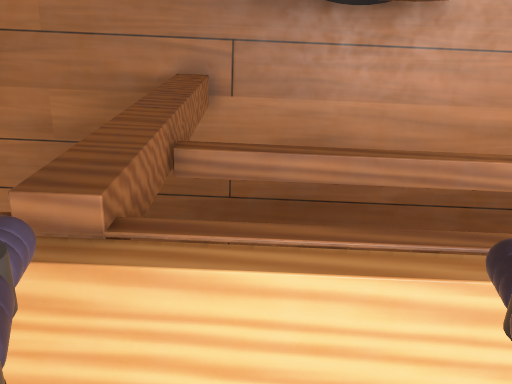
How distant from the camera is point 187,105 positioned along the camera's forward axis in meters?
0.719

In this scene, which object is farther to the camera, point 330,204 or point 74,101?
point 330,204

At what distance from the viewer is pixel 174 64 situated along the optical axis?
0.990 metres

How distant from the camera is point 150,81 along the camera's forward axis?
39.54 inches

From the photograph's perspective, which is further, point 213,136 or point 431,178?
point 213,136

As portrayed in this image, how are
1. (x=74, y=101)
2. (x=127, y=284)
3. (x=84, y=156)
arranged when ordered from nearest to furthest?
(x=127, y=284), (x=84, y=156), (x=74, y=101)

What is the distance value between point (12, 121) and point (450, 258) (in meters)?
1.011

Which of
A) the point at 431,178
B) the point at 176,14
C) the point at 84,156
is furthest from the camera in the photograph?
the point at 176,14

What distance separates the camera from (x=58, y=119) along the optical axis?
103.8 cm

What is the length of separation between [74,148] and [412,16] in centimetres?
78.0

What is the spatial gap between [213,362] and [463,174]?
41.6 centimetres

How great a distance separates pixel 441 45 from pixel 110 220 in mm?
859

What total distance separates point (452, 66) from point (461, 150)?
0.193m

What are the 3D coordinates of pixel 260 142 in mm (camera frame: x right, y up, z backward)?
(10, 113, -1051)

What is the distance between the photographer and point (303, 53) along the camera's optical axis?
0.978 m

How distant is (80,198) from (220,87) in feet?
2.335

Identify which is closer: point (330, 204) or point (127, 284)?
point (127, 284)

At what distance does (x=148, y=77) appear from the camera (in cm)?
100.1

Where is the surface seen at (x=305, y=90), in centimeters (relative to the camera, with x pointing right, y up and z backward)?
(10.9, 22.3, -100.6)

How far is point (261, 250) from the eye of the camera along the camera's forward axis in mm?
340

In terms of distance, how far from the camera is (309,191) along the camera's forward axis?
1093 millimetres

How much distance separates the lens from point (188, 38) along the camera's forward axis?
971 millimetres

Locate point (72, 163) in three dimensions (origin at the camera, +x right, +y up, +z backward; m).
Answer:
(-0.160, 0.025, -0.401)
